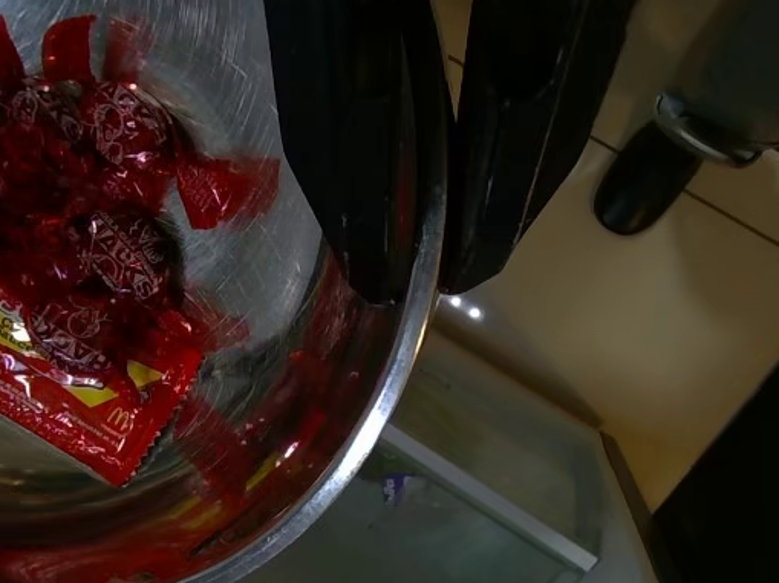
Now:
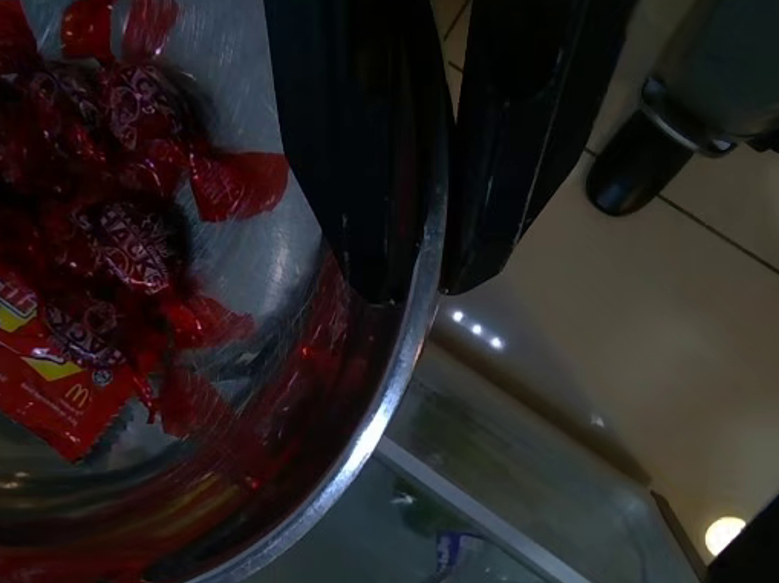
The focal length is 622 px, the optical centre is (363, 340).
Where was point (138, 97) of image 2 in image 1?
moved
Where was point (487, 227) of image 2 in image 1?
on the gripper
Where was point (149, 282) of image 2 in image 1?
moved
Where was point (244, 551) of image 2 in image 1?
on the gripper
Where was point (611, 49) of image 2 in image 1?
on the gripper
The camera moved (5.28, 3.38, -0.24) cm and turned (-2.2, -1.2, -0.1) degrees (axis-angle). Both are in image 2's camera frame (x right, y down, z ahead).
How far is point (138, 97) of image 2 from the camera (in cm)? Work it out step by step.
Match in image 1: it moved, so can't triangulate
Estimated depth ≈ 13.5 cm
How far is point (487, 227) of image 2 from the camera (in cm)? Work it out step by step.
Match in image 1: it moves with the camera, so can't triangulate
Estimated depth ≈ 7.9 cm
